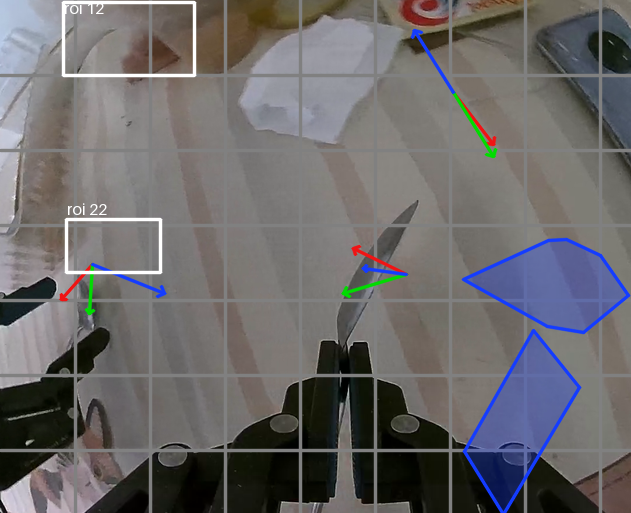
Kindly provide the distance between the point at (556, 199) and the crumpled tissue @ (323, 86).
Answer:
5.2 inches
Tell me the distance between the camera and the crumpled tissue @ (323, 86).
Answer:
Looks like 7.1 inches.
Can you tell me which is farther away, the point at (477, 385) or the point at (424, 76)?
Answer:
the point at (424, 76)
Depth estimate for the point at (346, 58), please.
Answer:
6.9 inches or so.
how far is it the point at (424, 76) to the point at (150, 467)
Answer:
The distance is about 8.0 inches.
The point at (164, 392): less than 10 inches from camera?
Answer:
Yes.
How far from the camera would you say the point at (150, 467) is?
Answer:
2.4 inches, roughly.
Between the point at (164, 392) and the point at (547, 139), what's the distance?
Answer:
My estimate is 10.2 inches.
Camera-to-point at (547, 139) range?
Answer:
Estimated at 5.8 inches.
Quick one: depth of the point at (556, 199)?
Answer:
Roughly 5.6 inches from the viewpoint.
